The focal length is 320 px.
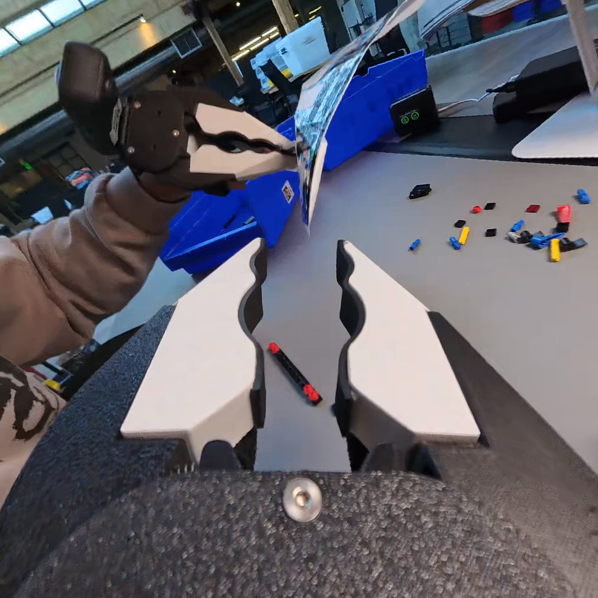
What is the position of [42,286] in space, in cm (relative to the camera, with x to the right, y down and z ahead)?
(-30.0, -1.7, 38.5)

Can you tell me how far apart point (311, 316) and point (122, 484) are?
0.272m

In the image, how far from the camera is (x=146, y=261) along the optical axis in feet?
1.304

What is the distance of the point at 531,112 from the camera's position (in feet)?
1.342

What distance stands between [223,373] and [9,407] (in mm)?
341

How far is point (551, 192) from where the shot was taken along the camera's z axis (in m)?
0.284

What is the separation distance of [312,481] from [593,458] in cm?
16.9

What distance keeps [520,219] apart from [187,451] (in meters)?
0.323

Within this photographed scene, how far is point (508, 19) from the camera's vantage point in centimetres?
369.3

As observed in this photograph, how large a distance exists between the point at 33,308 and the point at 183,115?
0.929 feet

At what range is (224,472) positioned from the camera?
0.182ft

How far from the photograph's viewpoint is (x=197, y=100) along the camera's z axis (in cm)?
27.9

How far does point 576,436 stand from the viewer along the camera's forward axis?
15.9 cm

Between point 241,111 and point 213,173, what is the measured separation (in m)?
0.063

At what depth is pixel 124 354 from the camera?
8.1 cm

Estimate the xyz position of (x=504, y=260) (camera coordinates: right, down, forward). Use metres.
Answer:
(0.166, -0.033, 0.256)

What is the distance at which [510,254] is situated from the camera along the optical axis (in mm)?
258

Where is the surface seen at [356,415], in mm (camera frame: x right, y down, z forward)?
(13, 26, 75)
